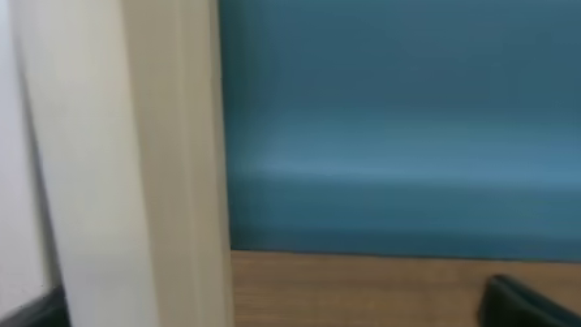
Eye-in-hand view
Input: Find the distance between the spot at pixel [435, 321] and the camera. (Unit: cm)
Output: about 33 centimetres
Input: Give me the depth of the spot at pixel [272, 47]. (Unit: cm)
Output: about 8 centimetres
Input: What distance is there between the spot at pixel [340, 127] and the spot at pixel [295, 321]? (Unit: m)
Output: about 0.27 metres
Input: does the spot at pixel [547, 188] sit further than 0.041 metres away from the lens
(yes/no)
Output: yes
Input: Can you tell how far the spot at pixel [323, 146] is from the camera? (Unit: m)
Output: about 0.09 metres
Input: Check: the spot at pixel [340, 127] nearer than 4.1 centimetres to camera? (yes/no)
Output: no
